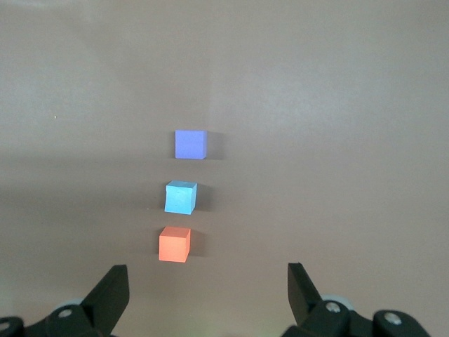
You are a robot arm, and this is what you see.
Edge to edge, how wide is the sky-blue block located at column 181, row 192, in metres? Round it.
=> 0.06
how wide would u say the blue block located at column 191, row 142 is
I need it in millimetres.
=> 66
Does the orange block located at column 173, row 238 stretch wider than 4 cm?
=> yes
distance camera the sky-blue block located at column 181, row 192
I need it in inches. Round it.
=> 24
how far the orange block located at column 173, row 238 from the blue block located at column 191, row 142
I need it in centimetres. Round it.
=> 22
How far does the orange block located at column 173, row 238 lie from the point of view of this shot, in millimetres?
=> 616
